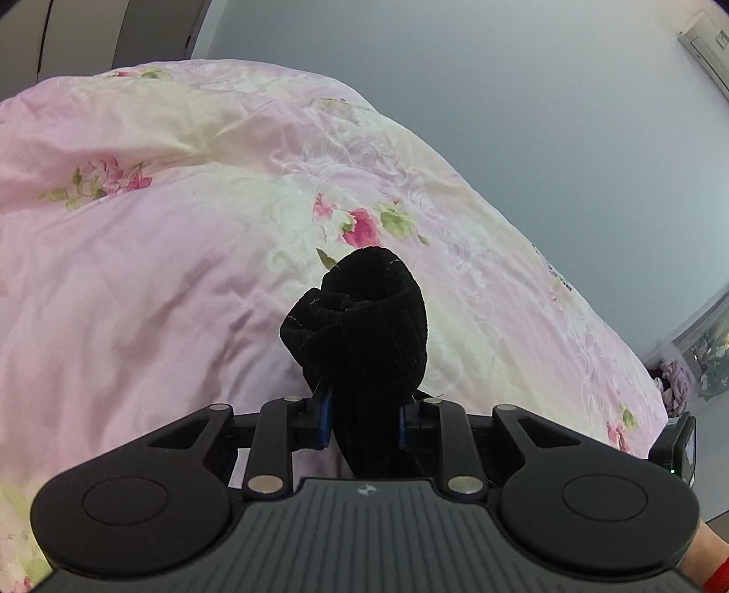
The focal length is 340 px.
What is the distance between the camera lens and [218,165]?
1.164 ft

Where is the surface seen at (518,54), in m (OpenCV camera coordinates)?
(0.728, -1.182, 1.167)

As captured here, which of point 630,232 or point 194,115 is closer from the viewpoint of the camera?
point 194,115

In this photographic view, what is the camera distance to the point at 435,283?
424 mm

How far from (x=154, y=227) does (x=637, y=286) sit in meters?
2.08

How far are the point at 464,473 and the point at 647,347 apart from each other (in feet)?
7.88

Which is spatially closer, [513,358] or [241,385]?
[241,385]

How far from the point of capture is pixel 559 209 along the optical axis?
4.715ft

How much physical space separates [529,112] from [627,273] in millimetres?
993

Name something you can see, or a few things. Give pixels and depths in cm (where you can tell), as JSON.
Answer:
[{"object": "grey wall", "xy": [501, 91], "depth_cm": 129.5}, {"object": "pants", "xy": [364, 319]}, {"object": "air conditioner", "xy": [705, 41]}, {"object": "bedspread", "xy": [159, 273], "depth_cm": 23.0}]

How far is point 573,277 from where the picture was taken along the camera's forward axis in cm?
157.6

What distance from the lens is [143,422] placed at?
0.18 metres

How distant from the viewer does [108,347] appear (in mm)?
182

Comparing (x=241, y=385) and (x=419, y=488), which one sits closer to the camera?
(x=419, y=488)

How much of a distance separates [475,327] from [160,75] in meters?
0.68

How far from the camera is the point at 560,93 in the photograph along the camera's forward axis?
1.18 meters

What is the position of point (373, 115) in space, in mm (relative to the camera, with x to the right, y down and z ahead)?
(17, -360, 581)

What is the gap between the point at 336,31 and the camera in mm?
1469
